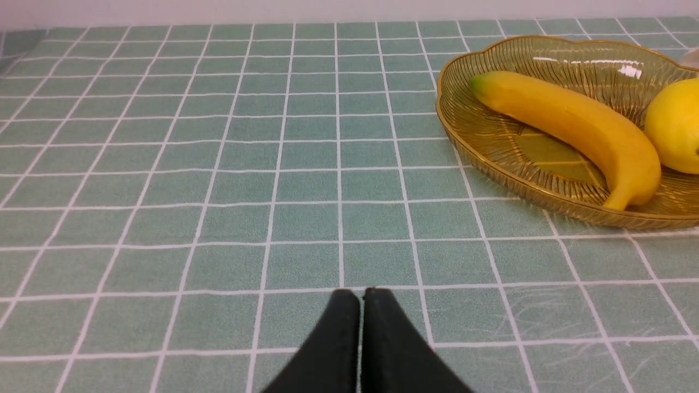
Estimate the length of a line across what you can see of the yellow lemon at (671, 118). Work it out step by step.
Real span ≈ 6.5 cm
Opposite edges: (671, 83), (671, 168)
Span in the image = 168 − 83 = 85 px
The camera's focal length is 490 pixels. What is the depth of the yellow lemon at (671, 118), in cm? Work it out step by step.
Depth = focal length × real span ÷ span in the image = 490 × 6.5 ÷ 85 = 37.5 cm
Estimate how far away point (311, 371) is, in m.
0.080
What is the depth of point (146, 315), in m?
0.268
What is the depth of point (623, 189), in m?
0.326
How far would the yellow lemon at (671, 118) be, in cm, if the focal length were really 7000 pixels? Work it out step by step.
Depth = focal length × real span ÷ span in the image = 7000 × 6.5 ÷ 85 = 535.3 cm
